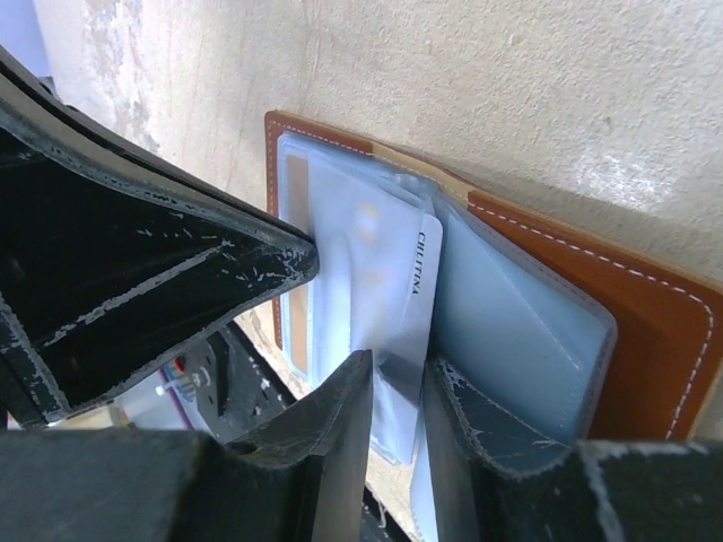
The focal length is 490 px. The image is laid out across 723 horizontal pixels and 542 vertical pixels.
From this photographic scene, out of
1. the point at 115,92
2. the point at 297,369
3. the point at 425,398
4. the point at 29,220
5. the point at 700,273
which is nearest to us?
the point at 700,273

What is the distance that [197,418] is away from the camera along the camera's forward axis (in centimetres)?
41.6

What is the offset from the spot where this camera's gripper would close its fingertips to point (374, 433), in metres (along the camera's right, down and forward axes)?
(-0.006, 0.027, 0.018)

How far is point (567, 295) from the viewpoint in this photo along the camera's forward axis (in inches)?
3.83

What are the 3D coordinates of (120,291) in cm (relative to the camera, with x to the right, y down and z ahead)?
(-5.7, 0.5, 12.1)

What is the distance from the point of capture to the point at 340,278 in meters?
0.16

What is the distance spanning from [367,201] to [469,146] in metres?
0.03

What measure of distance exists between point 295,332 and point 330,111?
87 millimetres

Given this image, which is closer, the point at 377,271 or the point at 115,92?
the point at 377,271

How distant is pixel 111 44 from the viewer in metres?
0.30

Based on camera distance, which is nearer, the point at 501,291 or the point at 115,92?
the point at 501,291

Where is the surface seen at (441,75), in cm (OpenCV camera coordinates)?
(1.9, -4.7, 11.7)

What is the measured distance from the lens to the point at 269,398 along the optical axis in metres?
0.27

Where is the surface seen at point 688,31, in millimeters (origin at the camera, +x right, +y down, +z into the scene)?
(53, -39, 75)

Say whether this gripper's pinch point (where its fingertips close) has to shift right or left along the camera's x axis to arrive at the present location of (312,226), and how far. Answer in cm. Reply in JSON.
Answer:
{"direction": "left", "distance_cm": 2.6}

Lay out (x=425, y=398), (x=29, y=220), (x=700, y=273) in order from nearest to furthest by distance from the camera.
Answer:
(x=700, y=273), (x=29, y=220), (x=425, y=398)

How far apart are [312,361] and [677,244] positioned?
5.33 inches

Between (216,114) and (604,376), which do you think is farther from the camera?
(216,114)

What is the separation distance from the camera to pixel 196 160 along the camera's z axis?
0.844 feet

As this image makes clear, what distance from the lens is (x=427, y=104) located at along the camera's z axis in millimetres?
123

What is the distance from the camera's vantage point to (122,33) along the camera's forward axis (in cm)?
28.2

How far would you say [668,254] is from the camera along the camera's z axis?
0.286ft

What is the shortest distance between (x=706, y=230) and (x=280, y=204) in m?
0.13

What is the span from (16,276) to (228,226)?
47 millimetres

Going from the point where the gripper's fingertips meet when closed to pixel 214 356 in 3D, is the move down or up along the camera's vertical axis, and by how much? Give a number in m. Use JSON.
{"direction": "down", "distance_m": 0.022}

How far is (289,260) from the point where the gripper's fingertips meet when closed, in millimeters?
45
